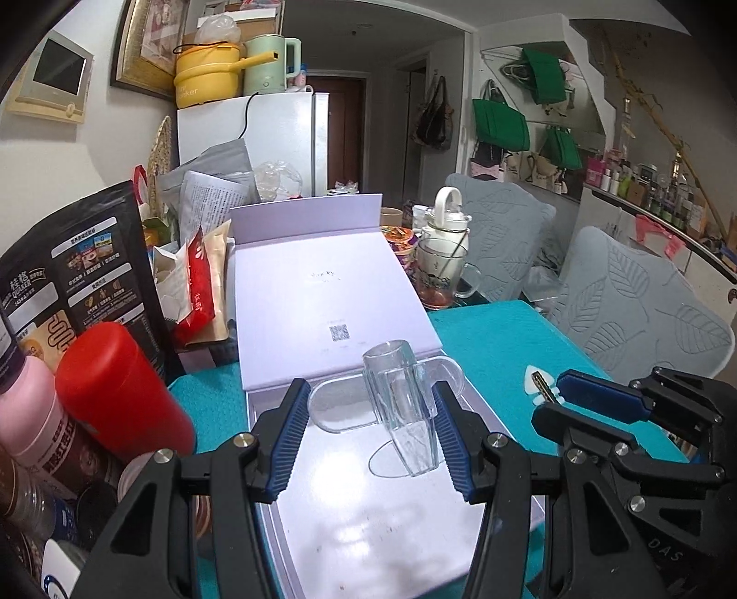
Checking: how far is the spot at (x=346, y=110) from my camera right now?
3.065 metres.
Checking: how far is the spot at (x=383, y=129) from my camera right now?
2.956 metres.
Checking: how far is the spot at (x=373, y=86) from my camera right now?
2.826 metres.
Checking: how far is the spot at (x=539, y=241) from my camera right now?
0.614 metres.
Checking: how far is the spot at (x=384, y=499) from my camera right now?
0.221 metres.
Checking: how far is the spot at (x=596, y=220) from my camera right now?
1.162 metres.
